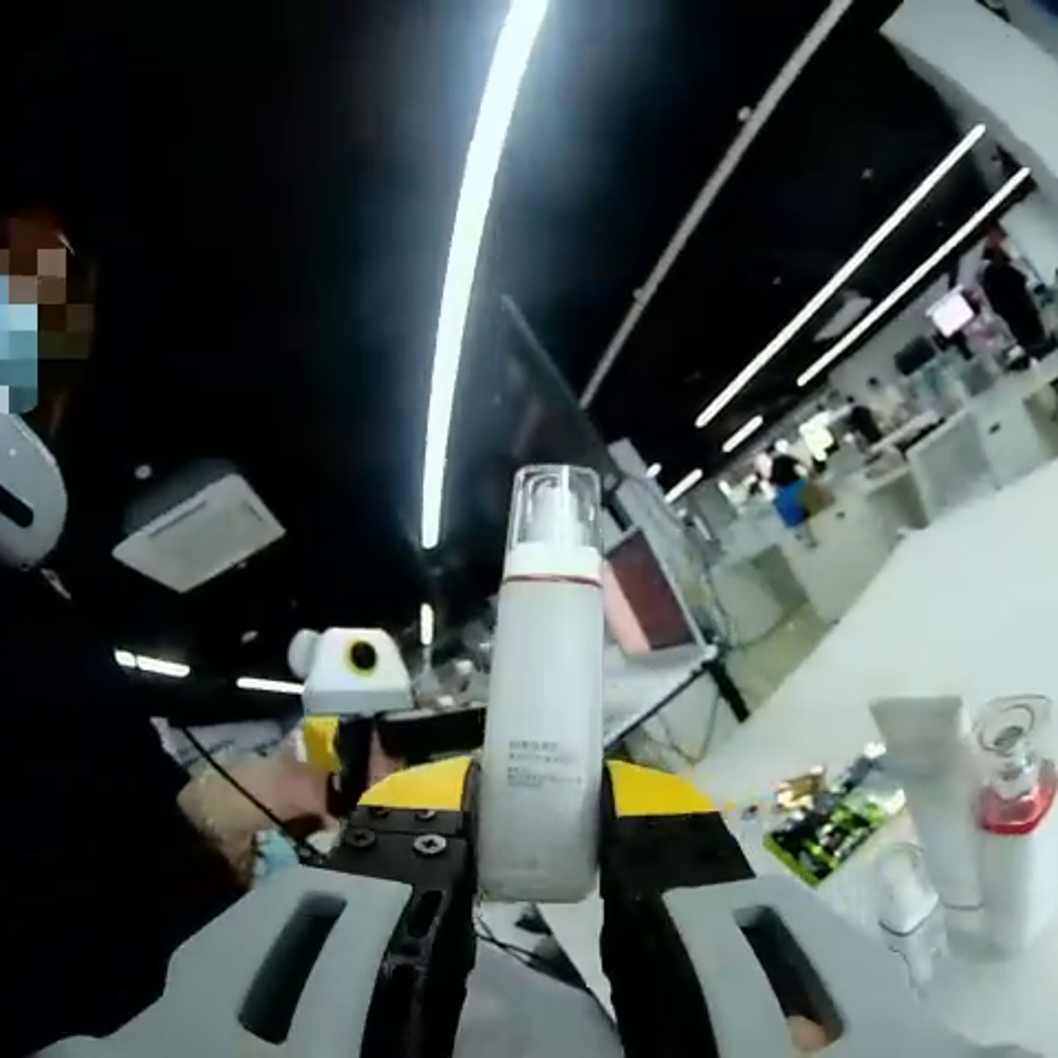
| gripper opening for the tall white pump bottle located at (545, 704) (centimetres) | 2.7 |
| the tall white pump bottle located at (545, 704) z-depth (centimetres) | 10.1 |
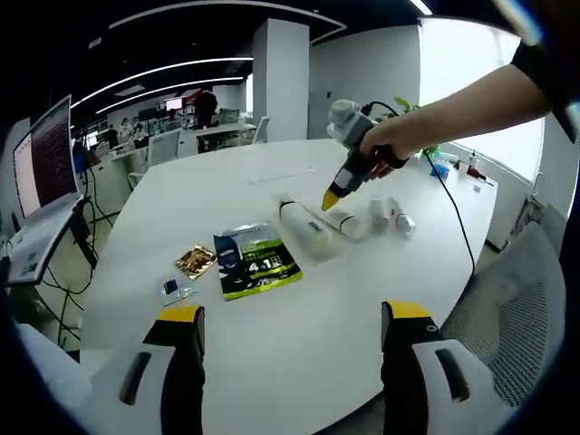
| gripper opening for the green sachet located at (256, 261) (centimetres) | 11.7 |
| the green sachet located at (256, 261) z-depth (centimetres) | 29.4 |
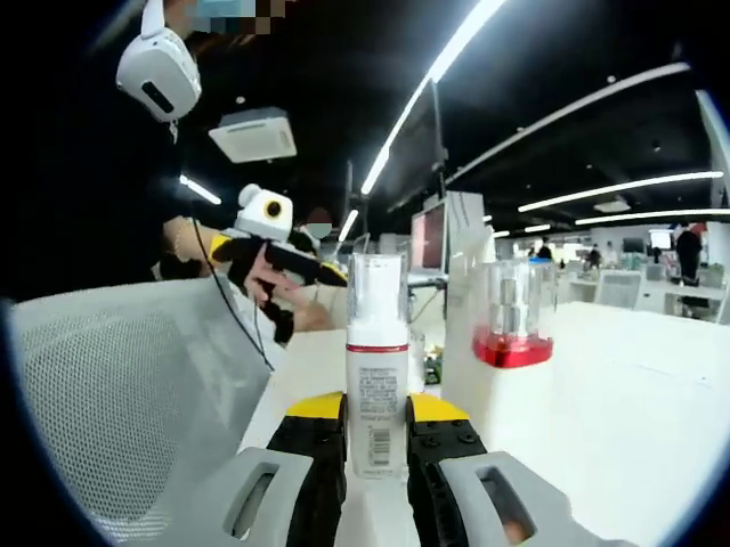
| gripper opening for the pump bottle located at (376, 365) (centimetres) | 2.7 |
| the white tube located at (465, 308) z-depth (centimetres) | 14.2 |
